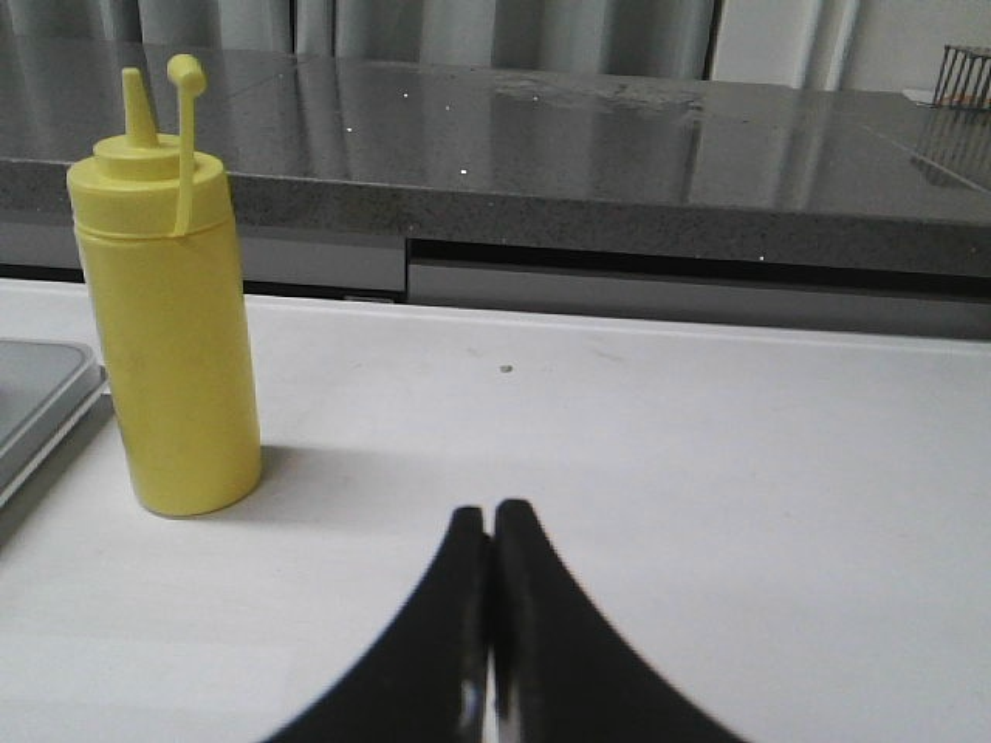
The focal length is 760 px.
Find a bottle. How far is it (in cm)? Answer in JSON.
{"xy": [160, 254], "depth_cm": 30.5}
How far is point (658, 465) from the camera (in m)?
0.428
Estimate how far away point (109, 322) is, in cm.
32.0
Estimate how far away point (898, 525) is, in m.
0.392
